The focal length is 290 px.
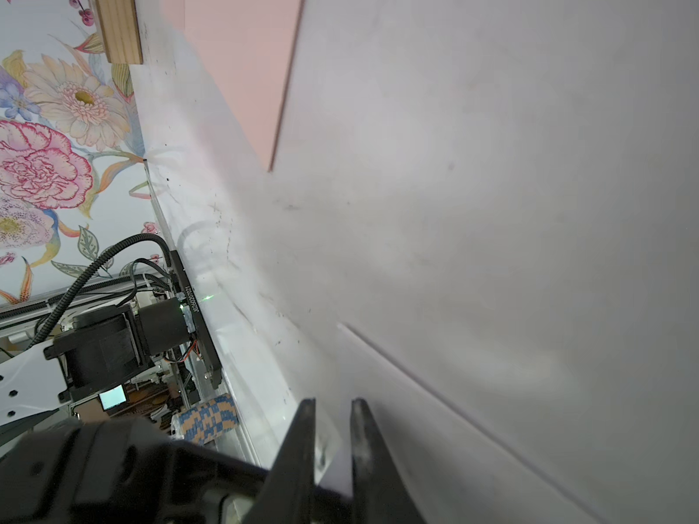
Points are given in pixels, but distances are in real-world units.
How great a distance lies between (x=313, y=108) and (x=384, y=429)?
0.094 metres

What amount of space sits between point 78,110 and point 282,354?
21.62 inches

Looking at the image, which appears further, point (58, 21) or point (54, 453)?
point (58, 21)

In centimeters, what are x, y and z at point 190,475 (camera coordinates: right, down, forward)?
(-5.2, 6.5, 9.5)

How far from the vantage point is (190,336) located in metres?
0.394

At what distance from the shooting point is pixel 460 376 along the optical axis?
2.66 inches

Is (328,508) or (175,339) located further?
(175,339)

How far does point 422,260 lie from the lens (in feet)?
0.218

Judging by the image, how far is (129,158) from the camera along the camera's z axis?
0.516 metres

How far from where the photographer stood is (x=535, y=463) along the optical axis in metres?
0.059

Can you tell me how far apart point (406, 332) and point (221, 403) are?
34.3cm

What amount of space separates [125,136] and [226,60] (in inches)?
20.80

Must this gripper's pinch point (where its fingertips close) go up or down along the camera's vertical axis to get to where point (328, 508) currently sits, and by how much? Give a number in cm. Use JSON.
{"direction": "down", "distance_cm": 3.2}

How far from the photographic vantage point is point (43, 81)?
0.385 metres

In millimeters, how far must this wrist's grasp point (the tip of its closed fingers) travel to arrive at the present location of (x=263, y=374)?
119

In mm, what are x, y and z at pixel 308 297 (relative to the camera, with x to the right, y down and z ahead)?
(-17, 13, 117)

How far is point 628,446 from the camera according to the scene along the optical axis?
4.7 cm

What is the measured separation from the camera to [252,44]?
97mm

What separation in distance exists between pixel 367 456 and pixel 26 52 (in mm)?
611

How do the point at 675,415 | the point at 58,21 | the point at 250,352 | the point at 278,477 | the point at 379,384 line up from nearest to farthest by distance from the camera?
the point at 675,415 → the point at 278,477 → the point at 379,384 → the point at 250,352 → the point at 58,21

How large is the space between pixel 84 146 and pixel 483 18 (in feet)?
2.132

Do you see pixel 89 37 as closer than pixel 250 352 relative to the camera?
No

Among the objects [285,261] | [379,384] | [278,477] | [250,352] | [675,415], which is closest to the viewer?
[675,415]

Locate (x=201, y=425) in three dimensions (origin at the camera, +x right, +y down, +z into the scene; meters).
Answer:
(-0.165, 0.169, 0.321)

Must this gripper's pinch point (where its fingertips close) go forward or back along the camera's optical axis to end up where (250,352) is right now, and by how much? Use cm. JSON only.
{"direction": "forward", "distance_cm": 11.9}

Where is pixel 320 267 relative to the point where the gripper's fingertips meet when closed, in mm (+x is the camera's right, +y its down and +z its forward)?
(-4, -46, 5)

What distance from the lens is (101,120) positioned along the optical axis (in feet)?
1.487
